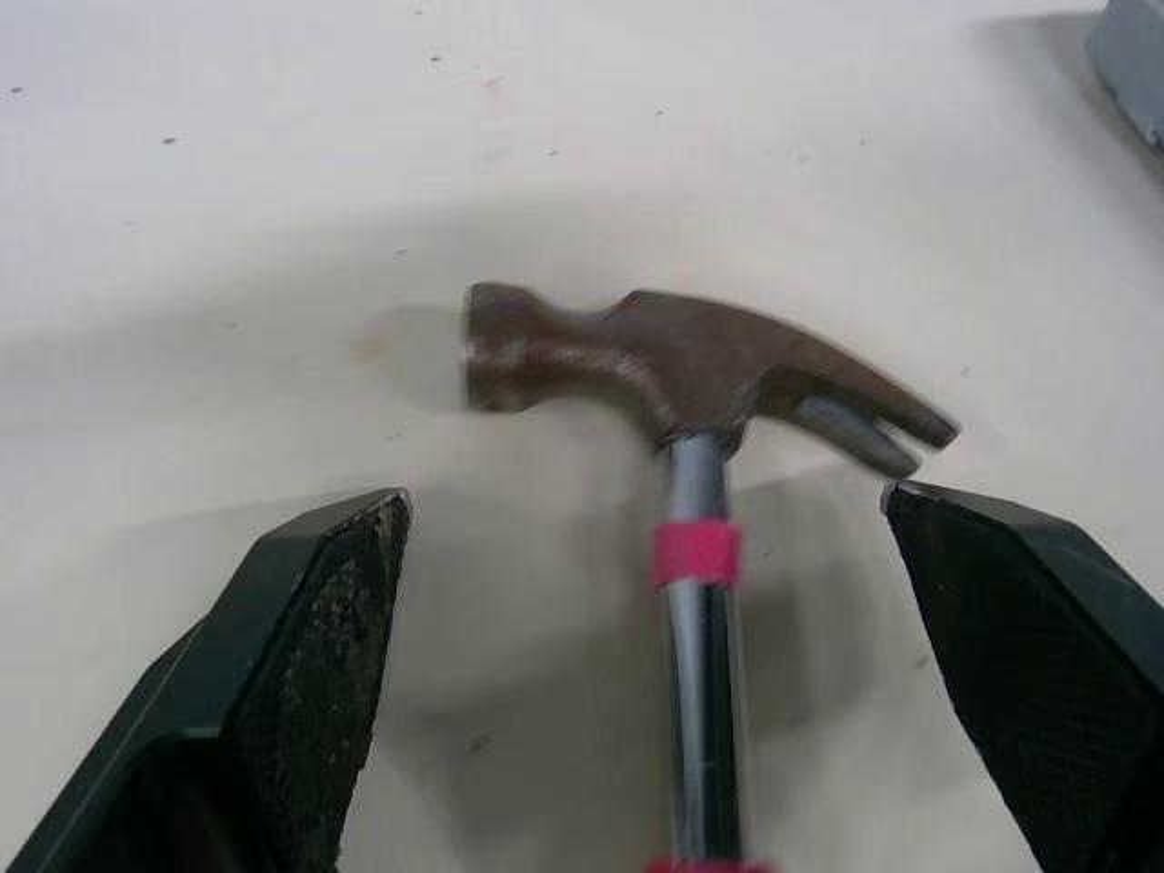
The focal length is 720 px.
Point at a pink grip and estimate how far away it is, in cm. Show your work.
Position in the image: (701, 550)
Edges: (655, 553), (739, 553)
Apparent size = 739 − 655 = 84 px
Actual size ≈ 1.1 cm
Distance from the camera = focal length × actual size / apparent size = 720 × 1.1 / 84 = 9.4 cm
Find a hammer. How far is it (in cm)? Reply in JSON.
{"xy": [693, 364], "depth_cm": 10.5}
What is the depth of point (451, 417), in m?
0.116
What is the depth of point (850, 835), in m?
0.092
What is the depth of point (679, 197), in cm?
14.5
